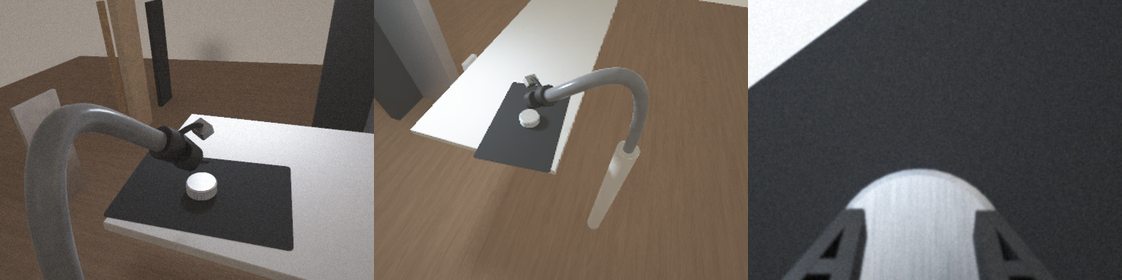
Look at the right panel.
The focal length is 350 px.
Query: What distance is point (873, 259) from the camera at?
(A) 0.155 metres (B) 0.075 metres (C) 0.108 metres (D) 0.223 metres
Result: A
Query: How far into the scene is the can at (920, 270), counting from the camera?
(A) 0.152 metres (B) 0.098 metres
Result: A
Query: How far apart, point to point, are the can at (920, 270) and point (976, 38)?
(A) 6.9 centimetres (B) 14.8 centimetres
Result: B
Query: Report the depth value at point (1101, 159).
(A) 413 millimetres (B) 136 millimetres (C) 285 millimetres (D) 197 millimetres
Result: D
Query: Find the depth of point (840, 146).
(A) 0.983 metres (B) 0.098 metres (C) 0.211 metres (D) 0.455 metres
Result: C
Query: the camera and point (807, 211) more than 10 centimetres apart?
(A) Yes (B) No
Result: A
